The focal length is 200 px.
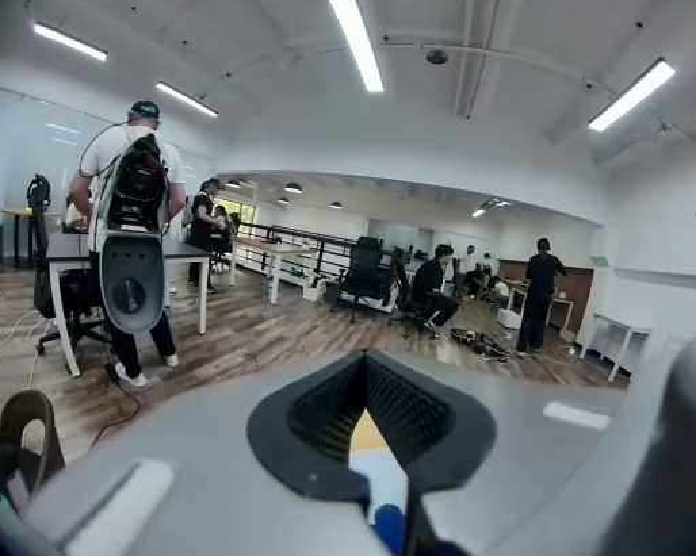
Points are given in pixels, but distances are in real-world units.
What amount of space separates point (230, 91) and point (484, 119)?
471.5 cm

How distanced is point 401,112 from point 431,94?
591mm

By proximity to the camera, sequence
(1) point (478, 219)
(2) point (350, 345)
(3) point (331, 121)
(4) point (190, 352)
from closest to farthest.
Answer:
(4) point (190, 352), (2) point (350, 345), (3) point (331, 121), (1) point (478, 219)

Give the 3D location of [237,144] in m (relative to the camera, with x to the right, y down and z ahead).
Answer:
(-2.632, -3.011, 3.843)

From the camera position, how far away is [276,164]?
3.587m

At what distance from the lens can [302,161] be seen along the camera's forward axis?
3.389 metres

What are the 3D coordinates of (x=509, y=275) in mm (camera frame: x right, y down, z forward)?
(4341, 42, 4579)

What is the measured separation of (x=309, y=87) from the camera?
2.625 meters

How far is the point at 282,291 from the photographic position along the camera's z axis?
340.1cm

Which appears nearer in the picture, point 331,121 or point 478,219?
point 331,121

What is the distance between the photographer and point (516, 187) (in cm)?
231.2

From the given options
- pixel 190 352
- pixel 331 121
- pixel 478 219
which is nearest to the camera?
pixel 190 352

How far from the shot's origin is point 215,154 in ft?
12.807

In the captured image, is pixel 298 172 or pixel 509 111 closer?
pixel 509 111

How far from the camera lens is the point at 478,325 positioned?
327.2 centimetres

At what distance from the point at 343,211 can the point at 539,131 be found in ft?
15.060

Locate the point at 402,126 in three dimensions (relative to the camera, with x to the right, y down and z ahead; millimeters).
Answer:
(868, -2455, 2691)

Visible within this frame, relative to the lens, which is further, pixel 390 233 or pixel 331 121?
pixel 390 233

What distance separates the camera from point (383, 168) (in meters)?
2.938

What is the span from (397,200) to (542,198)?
318.2 cm

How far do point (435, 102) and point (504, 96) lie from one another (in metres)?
1.074

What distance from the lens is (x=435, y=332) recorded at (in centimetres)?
266.3

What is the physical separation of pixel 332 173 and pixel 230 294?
252.7cm
